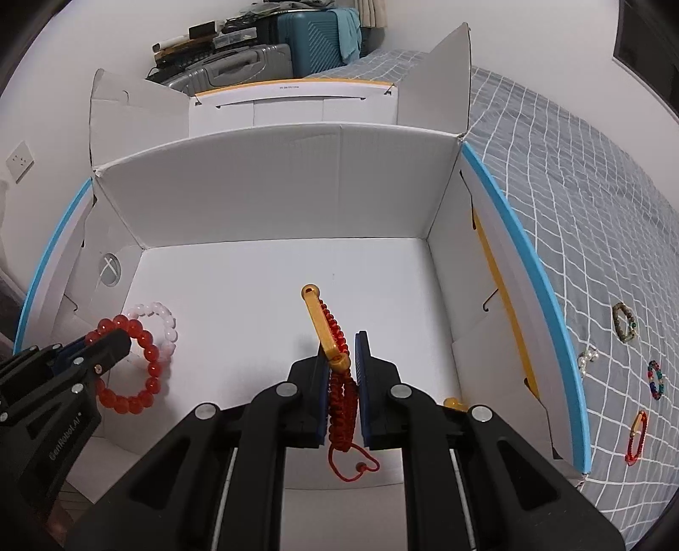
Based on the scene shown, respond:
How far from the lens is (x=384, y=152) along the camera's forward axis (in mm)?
179

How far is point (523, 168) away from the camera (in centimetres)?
39.8

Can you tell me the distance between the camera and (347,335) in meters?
0.20

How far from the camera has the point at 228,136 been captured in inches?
6.15

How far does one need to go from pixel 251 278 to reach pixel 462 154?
0.677 ft

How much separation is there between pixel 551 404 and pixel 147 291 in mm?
332

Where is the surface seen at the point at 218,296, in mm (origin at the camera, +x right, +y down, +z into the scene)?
(-116, 18, 218)

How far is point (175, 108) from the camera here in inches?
10.73

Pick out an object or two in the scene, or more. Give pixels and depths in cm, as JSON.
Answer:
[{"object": "gold bar", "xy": [327, 331], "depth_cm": 9.9}]

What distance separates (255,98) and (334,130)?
270 mm

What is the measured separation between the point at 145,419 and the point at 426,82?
1.432 feet

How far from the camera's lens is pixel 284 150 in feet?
0.57

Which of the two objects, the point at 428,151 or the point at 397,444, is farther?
the point at 428,151

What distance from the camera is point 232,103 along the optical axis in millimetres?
318

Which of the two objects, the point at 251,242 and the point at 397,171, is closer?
the point at 397,171

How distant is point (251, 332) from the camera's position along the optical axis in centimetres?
20.2

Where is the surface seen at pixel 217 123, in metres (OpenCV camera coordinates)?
(-0.207, -0.244, 0.330)
